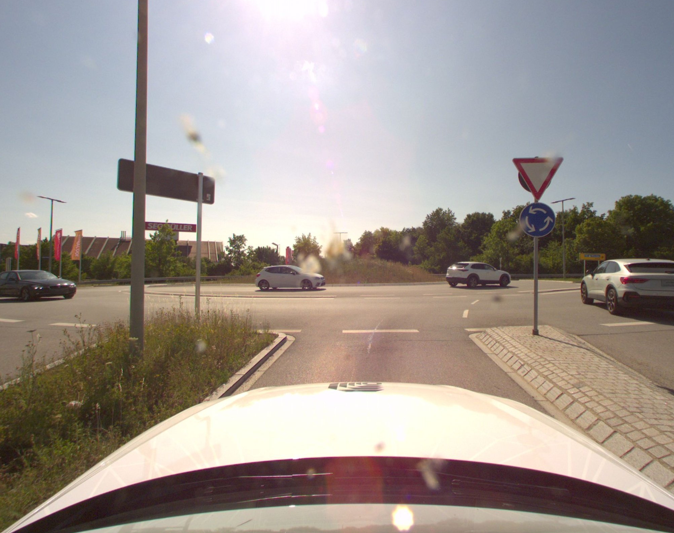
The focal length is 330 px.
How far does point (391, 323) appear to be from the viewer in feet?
25.0

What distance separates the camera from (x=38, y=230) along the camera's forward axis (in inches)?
1726

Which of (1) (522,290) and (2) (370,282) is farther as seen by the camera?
(2) (370,282)

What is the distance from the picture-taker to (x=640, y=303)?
7881 mm

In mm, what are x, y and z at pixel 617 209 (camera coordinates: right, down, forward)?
(47407, -9421, 53134)

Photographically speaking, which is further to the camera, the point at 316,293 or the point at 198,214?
the point at 316,293

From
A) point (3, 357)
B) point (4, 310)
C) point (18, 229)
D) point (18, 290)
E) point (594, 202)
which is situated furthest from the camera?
point (594, 202)

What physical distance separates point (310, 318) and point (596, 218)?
5242 centimetres

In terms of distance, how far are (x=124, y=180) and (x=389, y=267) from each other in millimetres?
25693

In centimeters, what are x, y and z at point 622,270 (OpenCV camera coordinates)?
(770, 10, 852)

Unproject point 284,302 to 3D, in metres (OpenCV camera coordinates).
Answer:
(-1.95, 1.32, 12.32)

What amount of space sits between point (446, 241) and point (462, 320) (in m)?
51.3

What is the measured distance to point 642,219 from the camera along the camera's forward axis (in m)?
50.8

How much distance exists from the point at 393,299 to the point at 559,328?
6938 millimetres

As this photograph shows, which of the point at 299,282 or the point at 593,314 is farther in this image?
the point at 299,282

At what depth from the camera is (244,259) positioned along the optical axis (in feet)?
190

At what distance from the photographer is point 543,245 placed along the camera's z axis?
192 feet

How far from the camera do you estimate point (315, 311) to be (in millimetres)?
9913

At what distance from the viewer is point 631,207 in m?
51.8

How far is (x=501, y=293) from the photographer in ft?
50.2

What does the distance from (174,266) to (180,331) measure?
167ft

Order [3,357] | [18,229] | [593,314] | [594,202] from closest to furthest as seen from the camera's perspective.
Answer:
[3,357] < [593,314] < [18,229] < [594,202]

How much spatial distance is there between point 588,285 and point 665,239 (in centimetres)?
5746
